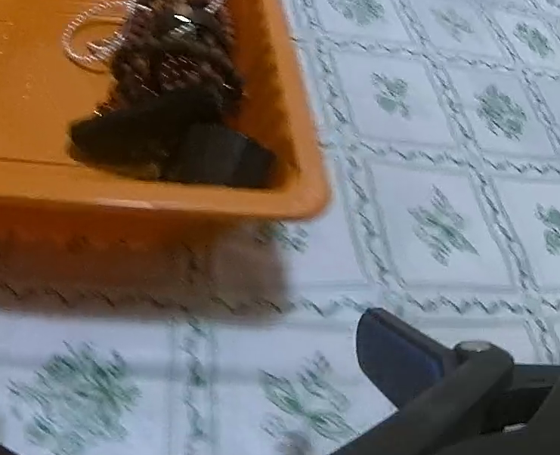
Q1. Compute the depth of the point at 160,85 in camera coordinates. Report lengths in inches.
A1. 10.2in.

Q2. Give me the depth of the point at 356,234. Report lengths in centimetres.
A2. 27.8cm.

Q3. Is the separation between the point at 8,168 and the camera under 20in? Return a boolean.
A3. True

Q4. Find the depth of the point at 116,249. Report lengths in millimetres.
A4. 236mm.

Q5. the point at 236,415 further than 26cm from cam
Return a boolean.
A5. False

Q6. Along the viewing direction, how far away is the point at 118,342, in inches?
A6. 8.3in.

